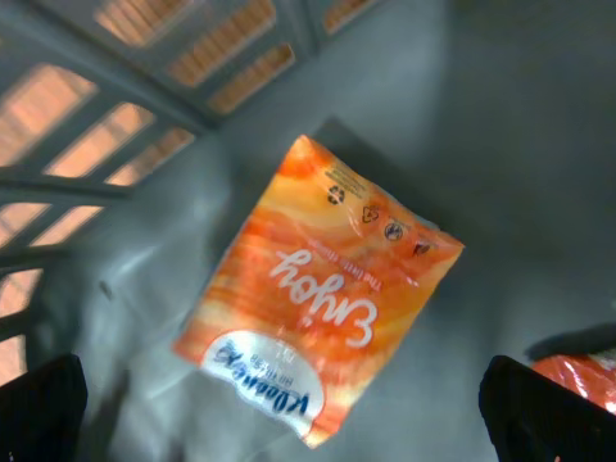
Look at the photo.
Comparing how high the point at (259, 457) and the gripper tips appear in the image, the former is lower.
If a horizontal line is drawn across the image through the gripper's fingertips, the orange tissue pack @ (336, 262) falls above it.
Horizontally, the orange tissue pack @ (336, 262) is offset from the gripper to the right.
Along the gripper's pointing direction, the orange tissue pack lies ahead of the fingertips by 2 centimeters.
